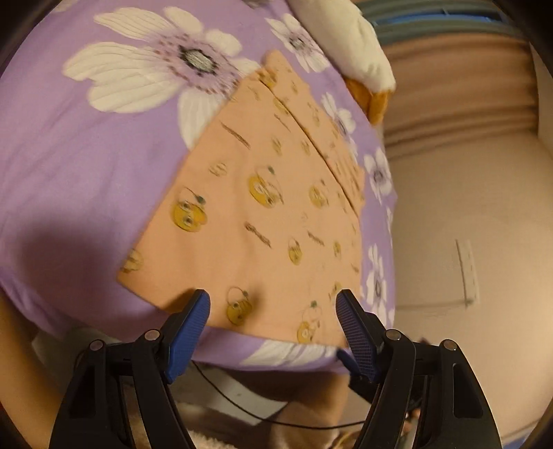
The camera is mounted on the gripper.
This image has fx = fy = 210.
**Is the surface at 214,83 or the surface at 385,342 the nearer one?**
The surface at 385,342 is nearer.

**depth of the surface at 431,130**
That's 1165mm.

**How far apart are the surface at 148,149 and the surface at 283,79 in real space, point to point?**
Roughly 286mm in a straight line.

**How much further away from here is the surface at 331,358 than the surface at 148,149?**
My estimate is 151mm.

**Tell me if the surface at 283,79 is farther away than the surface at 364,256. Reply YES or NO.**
NO

